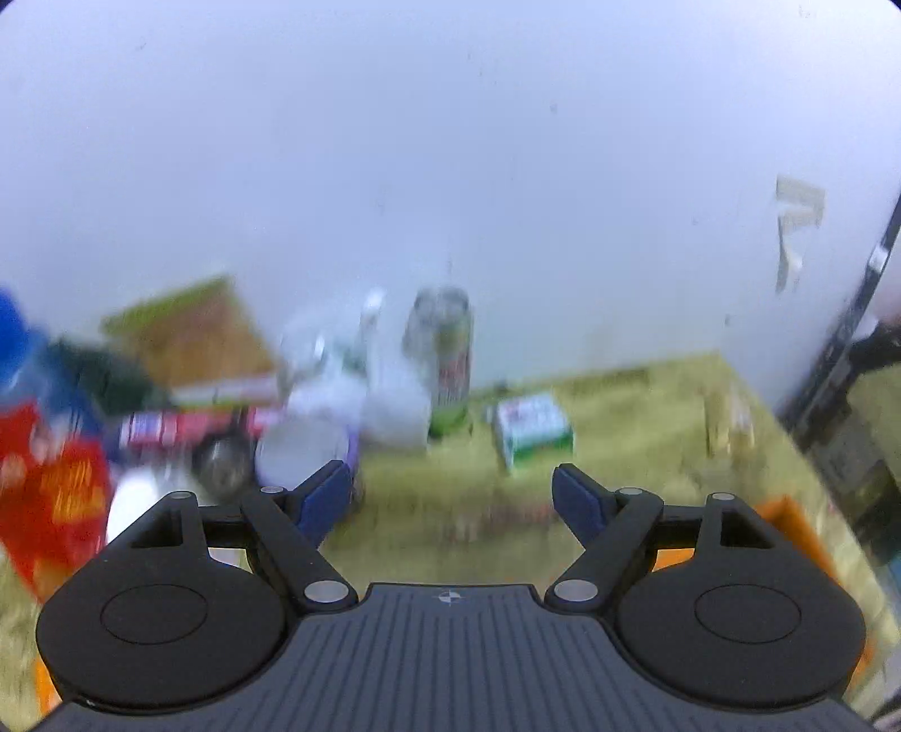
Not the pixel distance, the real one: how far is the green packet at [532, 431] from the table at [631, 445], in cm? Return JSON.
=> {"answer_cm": 13.8}
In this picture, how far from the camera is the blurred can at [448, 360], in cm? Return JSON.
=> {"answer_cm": 41.2}
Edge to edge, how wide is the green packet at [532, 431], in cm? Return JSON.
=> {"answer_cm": 8.8}
